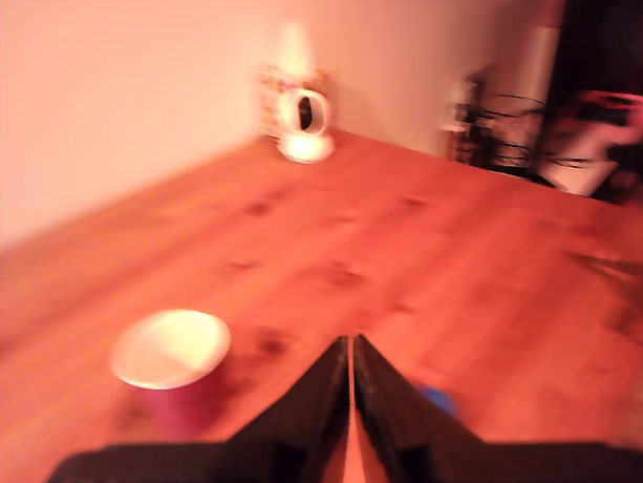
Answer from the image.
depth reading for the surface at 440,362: 0.424m
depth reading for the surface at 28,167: 0.583m
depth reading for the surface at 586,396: 0.393m
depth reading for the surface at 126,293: 0.512m
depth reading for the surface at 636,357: 0.421m
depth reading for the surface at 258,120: 0.806m
